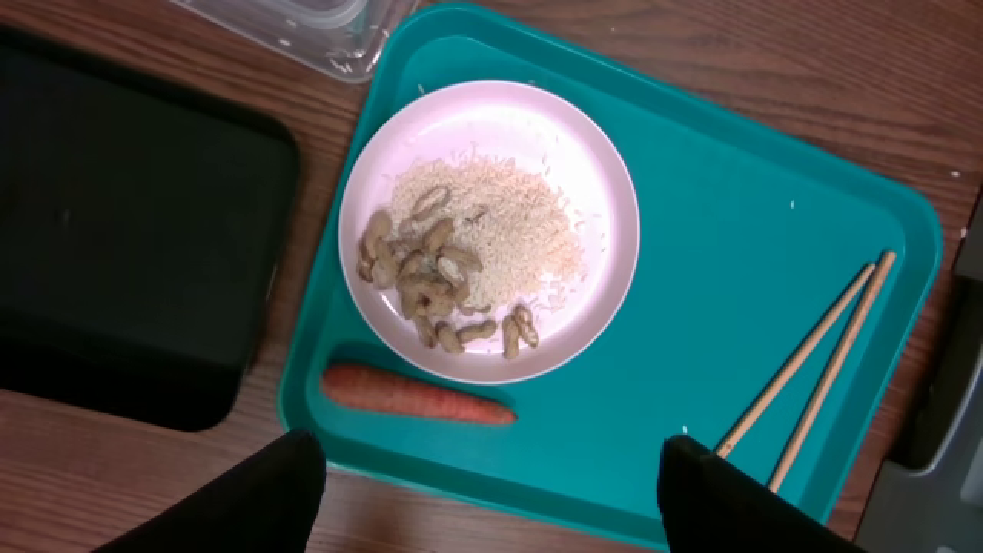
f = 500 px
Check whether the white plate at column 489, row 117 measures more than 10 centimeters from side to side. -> Yes
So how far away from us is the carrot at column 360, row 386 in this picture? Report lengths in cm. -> 30.6 centimeters
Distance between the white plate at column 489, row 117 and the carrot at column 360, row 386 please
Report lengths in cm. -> 18.3 centimeters
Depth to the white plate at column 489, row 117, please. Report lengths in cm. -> 30.8 centimeters
